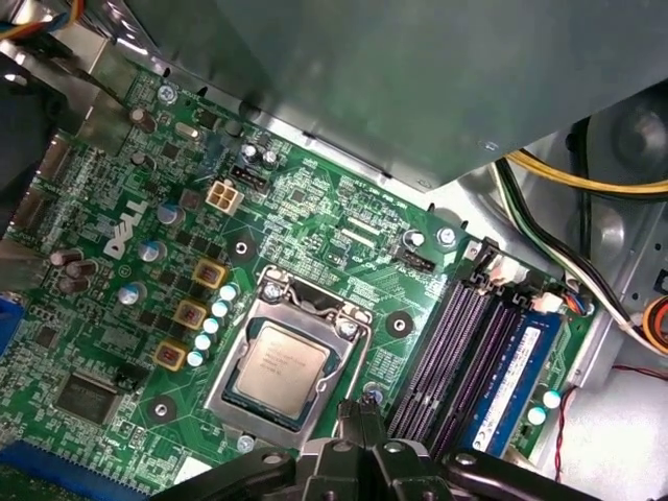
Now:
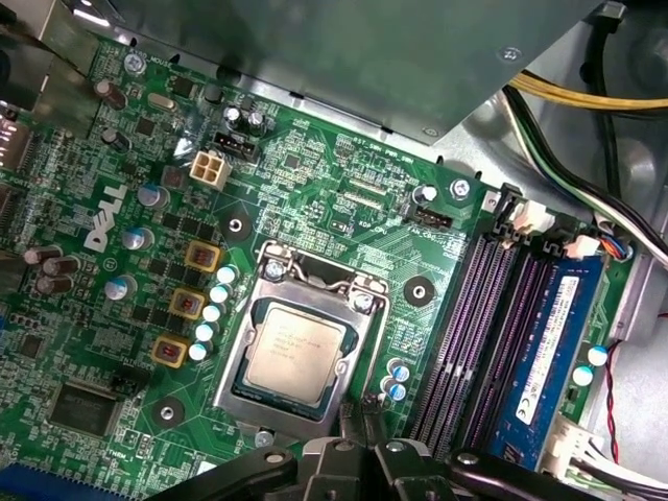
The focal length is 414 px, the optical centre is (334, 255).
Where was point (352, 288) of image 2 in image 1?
[339, 315]
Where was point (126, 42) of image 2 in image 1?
[161, 71]
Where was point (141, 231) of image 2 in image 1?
[156, 244]
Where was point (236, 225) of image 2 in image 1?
[242, 248]
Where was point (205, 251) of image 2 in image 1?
[211, 269]
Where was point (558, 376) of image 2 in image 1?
[512, 415]
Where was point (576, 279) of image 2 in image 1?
[538, 331]
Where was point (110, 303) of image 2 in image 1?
[120, 305]
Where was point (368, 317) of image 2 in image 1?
[351, 343]
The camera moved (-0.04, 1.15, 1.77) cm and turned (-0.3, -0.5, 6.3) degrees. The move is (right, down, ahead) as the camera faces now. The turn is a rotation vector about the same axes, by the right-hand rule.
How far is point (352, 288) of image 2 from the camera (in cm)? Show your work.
Match in image 1: (339, 315)
Lens distortion: small
With the camera's turn undone = (339, 315) rotated by (0.3, 0.5, -6.3) degrees = (349, 312)
Disparity in y = 312 - 288 = 24 px
Pixels from centre = 312 - 255 = 57 px
Depth = (focal length · move down - pixels from centre · move ahead) / disparity = (414 · 1.15 - 57 · 1.77) / 24 = (476.1 - 100.89) / 24 = 375.21 / 24 = 15.6 cm
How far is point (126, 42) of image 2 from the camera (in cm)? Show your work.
Match in image 1: (161, 71)
Lens distortion: small
With the camera's turn undone = (161, 71) rotated by (0.3, 0.5, -6.3) degrees = (146, 89)
Disparity in y = 89 - 42 = 47 px
Pixels from centre = 89 - 255 = -166 px
Depth = (focal length · move down - pixels from centre · move ahead) / disparity = (414 · 1.15 - (-166) · 1.77) / 47 = (476.1 - (-293.82)) / 47 = 769.92 / 47 = 16.4 cm
